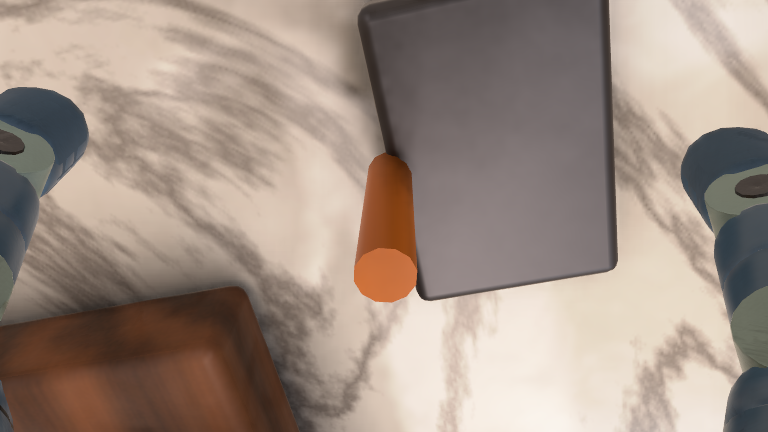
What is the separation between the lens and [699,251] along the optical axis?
0.26m

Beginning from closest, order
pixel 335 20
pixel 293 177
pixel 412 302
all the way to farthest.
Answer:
pixel 335 20 < pixel 293 177 < pixel 412 302

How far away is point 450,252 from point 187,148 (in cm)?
12.8

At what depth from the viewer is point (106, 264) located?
10.83 inches

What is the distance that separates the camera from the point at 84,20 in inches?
8.83

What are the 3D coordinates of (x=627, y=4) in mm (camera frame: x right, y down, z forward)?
(97, -84, 217)

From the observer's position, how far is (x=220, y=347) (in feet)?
0.77

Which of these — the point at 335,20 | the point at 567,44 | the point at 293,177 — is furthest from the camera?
the point at 293,177

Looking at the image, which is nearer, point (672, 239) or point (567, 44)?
point (567, 44)

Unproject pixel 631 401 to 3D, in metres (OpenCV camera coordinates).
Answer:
(0.139, 0.104, 0.306)

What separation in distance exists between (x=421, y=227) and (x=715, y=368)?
193 mm

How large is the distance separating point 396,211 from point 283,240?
0.366ft

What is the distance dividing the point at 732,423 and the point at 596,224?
171 mm

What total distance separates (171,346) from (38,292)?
102 millimetres

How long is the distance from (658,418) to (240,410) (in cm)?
23.3

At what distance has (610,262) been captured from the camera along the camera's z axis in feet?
0.77

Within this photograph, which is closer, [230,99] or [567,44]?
[567,44]

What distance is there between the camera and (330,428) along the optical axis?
320 mm

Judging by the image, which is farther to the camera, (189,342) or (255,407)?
(255,407)

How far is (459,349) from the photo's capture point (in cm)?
29.3

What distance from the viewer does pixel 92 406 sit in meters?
0.24

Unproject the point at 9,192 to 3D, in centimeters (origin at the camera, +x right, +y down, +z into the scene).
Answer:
(-5.7, -0.4, 8.3)

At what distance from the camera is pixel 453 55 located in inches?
7.80
